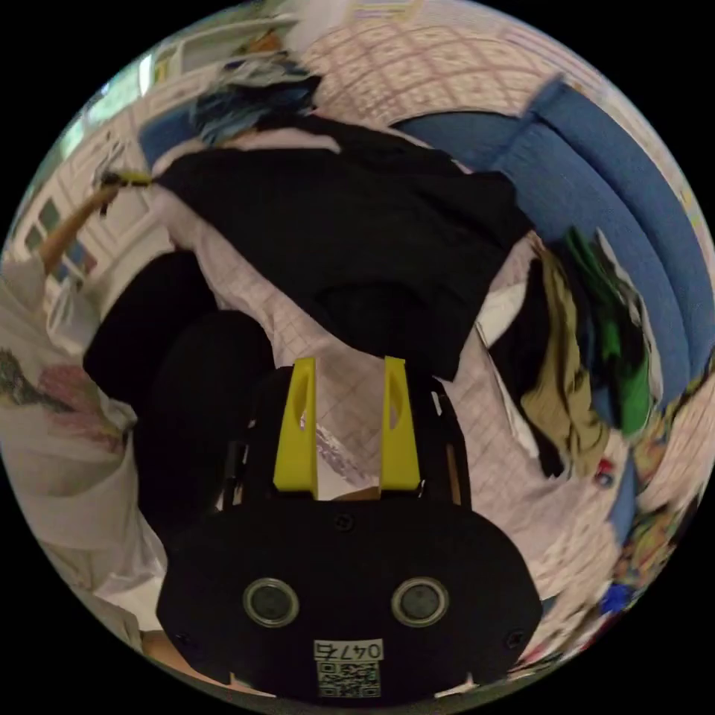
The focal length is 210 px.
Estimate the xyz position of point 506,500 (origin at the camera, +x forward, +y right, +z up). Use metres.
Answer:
(0.264, 0.256, -0.234)

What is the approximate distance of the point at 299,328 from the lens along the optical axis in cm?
29.0

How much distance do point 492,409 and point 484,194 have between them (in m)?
0.510

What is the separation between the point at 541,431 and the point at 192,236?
30.97 inches

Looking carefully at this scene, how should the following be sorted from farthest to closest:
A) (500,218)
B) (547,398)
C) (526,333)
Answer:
(500,218)
(526,333)
(547,398)

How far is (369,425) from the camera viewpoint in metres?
0.273

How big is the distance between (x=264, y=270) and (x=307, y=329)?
137 mm

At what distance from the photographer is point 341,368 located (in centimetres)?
28.4

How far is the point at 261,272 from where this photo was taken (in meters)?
0.308

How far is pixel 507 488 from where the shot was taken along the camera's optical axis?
27.0 centimetres

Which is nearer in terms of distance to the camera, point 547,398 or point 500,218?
point 547,398

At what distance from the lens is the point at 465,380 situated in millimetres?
302

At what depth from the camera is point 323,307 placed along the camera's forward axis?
11.39 inches

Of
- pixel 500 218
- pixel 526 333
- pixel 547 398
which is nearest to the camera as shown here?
pixel 547 398

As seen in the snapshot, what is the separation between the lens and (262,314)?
0.967 ft

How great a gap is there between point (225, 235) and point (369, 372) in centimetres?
38.4

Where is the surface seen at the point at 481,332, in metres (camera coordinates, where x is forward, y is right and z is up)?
(0.320, 0.208, 0.057)

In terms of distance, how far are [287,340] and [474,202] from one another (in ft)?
1.717

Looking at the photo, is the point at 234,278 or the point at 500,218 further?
the point at 500,218

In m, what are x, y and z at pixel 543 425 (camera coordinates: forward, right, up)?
(0.260, 0.307, -0.100)

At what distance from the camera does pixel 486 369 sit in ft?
1.013

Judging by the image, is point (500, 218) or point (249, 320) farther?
point (500, 218)

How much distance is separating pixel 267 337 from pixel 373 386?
17.3 centimetres
